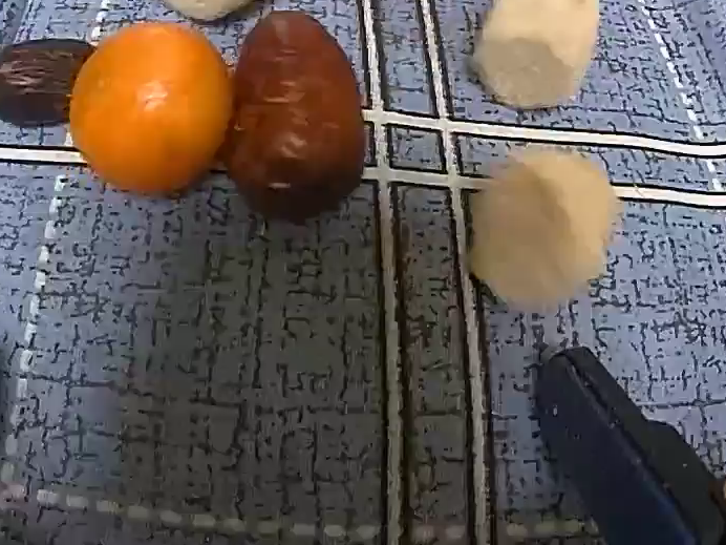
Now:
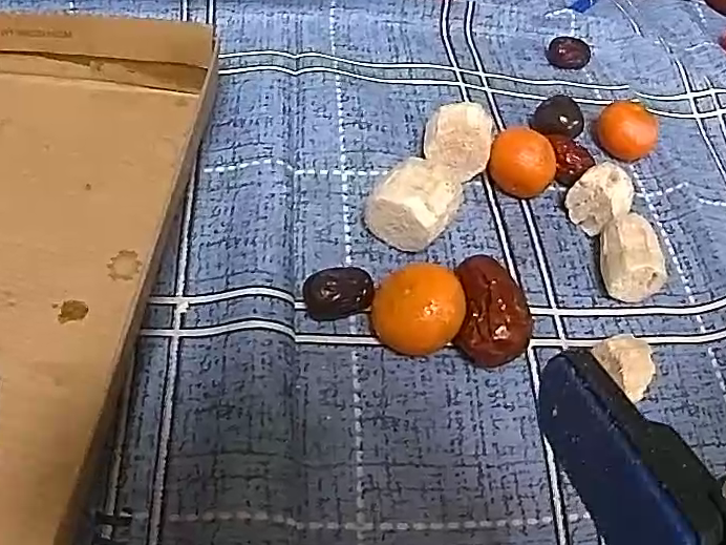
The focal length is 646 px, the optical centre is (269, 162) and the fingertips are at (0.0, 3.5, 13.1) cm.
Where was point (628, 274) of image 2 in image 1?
[544, 43]
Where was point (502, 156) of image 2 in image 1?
out of view
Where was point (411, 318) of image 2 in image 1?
[123, 112]
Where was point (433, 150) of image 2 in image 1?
out of view
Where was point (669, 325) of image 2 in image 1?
[659, 168]
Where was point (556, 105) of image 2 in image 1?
out of view
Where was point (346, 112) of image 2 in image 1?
out of view
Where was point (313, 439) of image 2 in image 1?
out of view
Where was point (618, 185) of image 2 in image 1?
out of view
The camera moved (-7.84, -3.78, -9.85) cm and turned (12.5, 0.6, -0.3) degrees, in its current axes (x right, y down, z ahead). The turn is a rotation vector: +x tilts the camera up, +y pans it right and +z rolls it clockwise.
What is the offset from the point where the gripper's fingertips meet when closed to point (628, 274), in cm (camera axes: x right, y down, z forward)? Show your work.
Match in image 1: (544, 43)
Lens distortion: too large to triangulate
Depth by eye: about 23.1 cm
Right of the camera: about 14.6 cm
Down from the camera: about 4.5 cm
From the fingertips = (right, down, depth) - fingertips = (14.6, 4.5, 23.1) - (0.0, 3.5, 13.1) = (14.6, 1.0, 10.0) cm
Between the fingers? no
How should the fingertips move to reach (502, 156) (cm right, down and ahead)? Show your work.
Match in image 1: out of view, so can't triangulate
Depth by eye: about 27.5 cm
Right of the camera: about 10.4 cm
Down from the camera: about -0.3 cm
From the fingertips = (right, down, depth) - fingertips = (10.4, -0.3, 27.5) - (0.0, 3.5, 13.1) = (10.4, -3.8, 14.4) cm
Between the fingers? no
